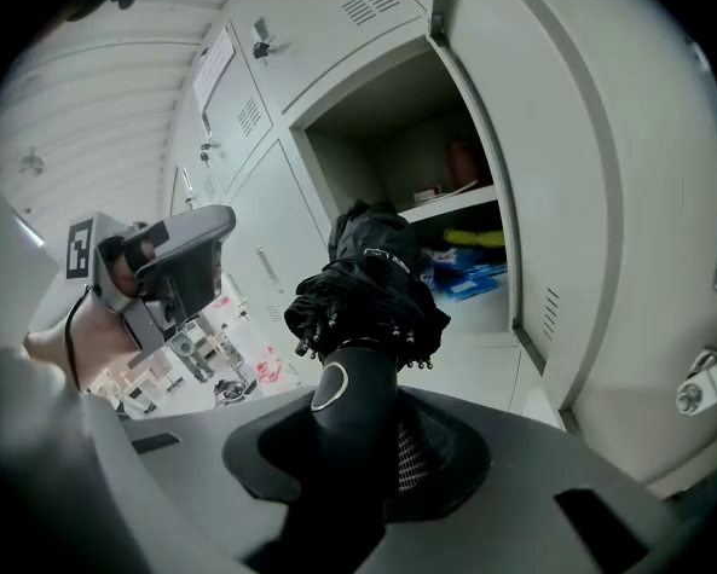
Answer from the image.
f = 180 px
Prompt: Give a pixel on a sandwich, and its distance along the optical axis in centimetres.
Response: no sandwich in this image

Prompt: Find the folded black umbrella. Give the pixel, then the depth in centimetres.
Response: x=369, y=283, 10.0 cm

